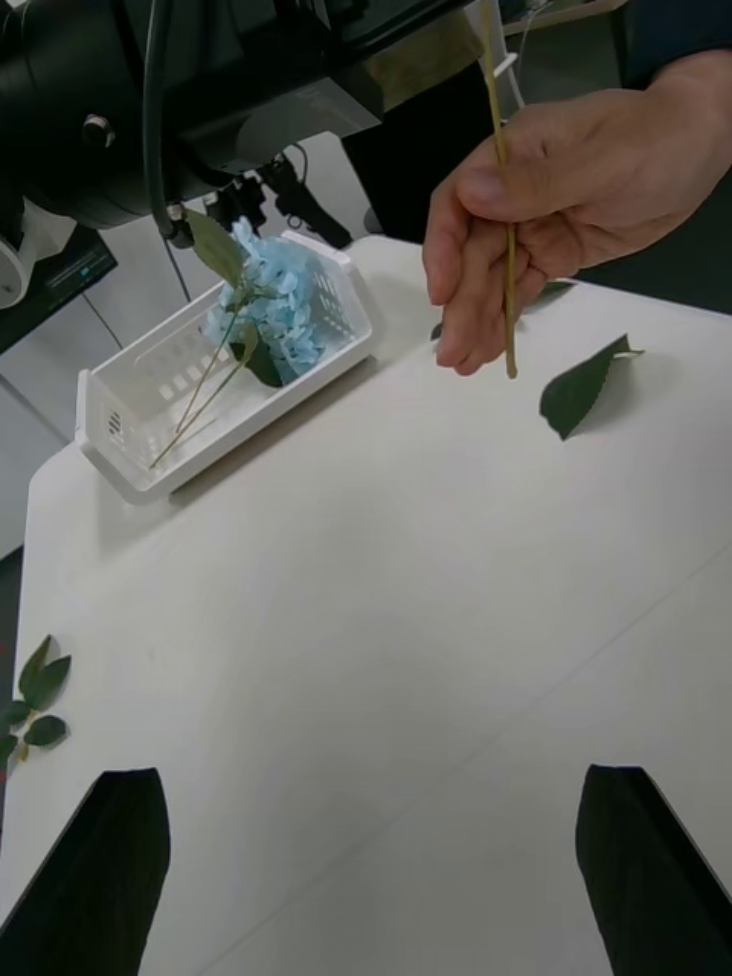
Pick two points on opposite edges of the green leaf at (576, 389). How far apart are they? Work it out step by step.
Real size: about 8.8 cm
Endpoints: (549, 421), (623, 336)
Size in the image = sqrt((623 - 549)^2 + (421 - 336)^2) = 113 px
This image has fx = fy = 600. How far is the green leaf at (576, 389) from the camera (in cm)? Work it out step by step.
Depth = focal length * real size / size in the image = 600 * 8.8 / 113 = 46.7 cm
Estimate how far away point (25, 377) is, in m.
2.119
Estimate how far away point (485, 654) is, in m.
0.382
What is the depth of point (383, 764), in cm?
36.2
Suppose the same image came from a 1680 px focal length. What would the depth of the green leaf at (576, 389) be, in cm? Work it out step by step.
Depth = focal length * real size / size in the image = 1680 * 8.8 / 113 = 130.8 cm
